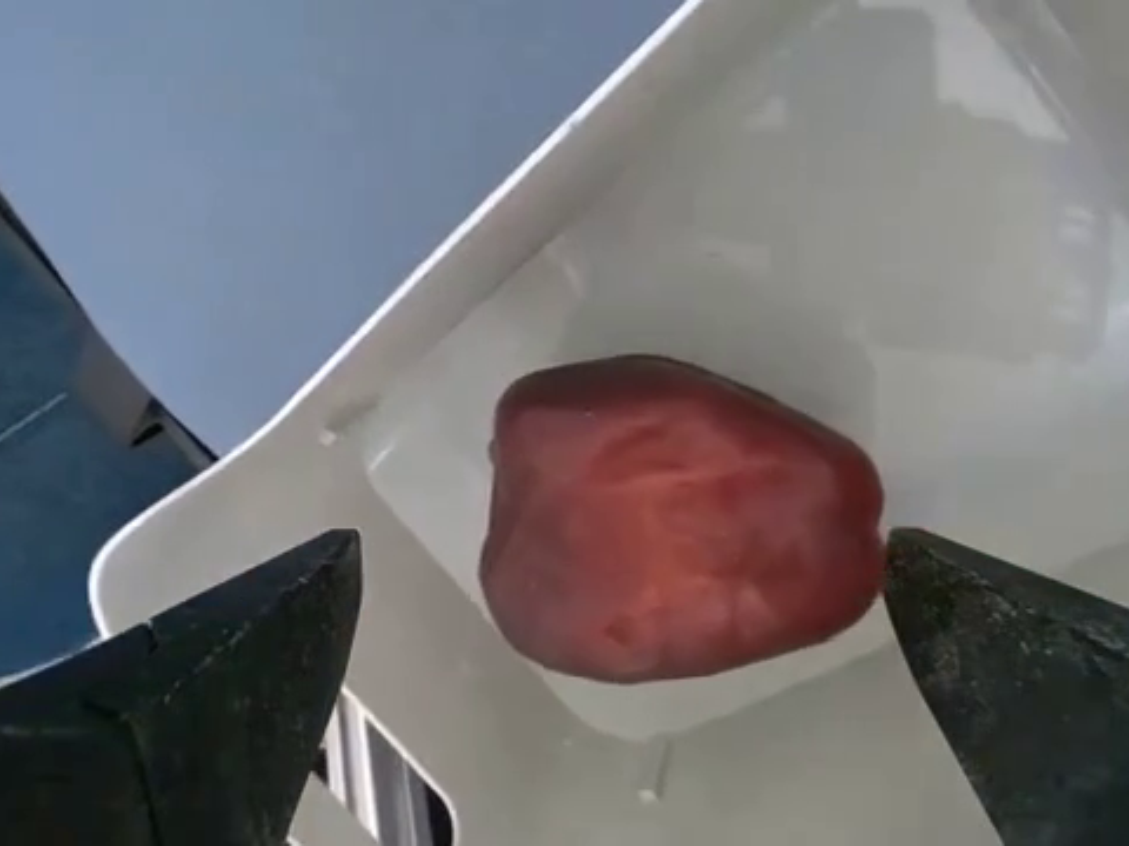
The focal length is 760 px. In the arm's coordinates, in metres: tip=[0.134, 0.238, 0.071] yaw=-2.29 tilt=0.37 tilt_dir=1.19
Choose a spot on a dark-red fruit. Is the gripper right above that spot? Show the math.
Dark-red fruit: pixel (680, 546)
Where the gripper would land: (645, 501)
Offset right in the picture ≈ 0.007 m
Offset up in the picture ≈ -0.006 m
Picture right, in the arm's axes = (cos(yaw), sin(yaw)) = (cos(-2.29), sin(-2.29)) = (-0.659, -0.752)
Picture up, in the arm's axes = (-sin(yaw), cos(yaw)) = (0.752, -0.659)
Move = offset right × picture right + offset up × picture up = 0.007 × (-0.659, -0.752) + (-0.006) × (0.752, -0.659) = (-0.009, -0.001) m
Target = tip + move = (0.134, 0.238) + (-0.009, -0.001) = (0.125, 0.237) m
Length of the move = √((-0.009)² + (-0.001)²) = 0.009 m
Lined up (within 0.02 m)? 0.009 < 0.02, so yes
